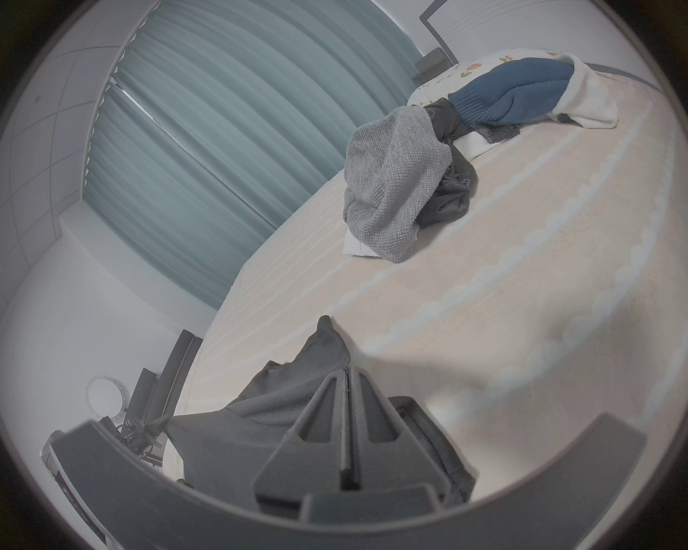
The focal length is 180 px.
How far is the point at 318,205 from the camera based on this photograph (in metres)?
0.733

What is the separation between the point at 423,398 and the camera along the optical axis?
109mm

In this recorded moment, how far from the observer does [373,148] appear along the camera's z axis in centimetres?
19.8

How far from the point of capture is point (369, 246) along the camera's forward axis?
204mm

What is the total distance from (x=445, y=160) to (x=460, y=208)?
0.054 meters

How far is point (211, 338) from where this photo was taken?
0.736 metres

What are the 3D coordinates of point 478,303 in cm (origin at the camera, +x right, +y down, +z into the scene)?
(10.3, 2.1, 12.2)

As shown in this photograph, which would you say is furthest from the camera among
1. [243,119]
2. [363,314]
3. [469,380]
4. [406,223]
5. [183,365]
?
[183,365]

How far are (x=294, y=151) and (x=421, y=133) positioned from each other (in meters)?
1.274

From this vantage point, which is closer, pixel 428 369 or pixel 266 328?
pixel 428 369

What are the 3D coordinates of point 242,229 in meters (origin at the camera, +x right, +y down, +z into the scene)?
(-0.891, -0.408, 1.483)

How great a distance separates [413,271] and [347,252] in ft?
0.357

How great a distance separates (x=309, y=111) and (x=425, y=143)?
50.29 inches

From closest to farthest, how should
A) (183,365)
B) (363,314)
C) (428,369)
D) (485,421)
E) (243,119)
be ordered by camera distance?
1. (485,421)
2. (428,369)
3. (363,314)
4. (243,119)
5. (183,365)

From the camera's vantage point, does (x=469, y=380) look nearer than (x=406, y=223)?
Yes

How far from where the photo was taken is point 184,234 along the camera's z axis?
4.833 feet

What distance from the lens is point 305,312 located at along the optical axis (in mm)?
286

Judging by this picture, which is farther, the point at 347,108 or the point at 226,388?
the point at 347,108

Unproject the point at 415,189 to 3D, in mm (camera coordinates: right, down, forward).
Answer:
(72, -85, 167)

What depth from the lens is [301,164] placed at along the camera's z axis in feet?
3.885

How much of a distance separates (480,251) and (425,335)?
3.56 inches

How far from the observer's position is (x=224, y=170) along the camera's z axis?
1168mm

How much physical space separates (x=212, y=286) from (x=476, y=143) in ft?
8.276
